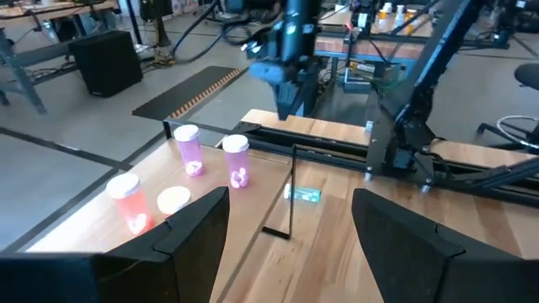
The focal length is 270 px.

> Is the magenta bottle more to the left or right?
left
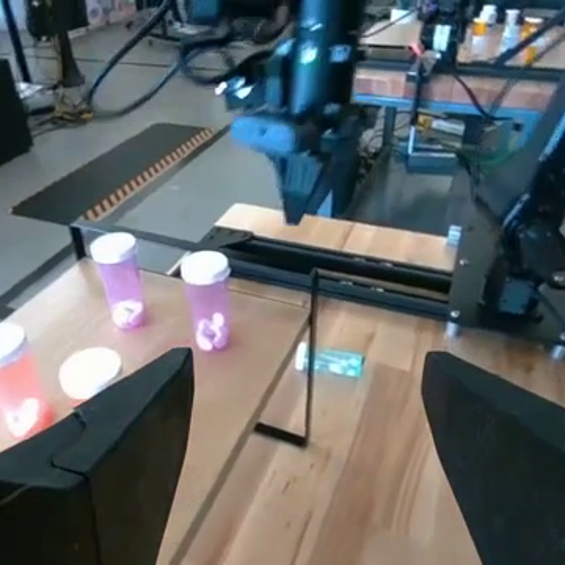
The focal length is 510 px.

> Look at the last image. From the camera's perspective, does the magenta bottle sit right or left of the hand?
left
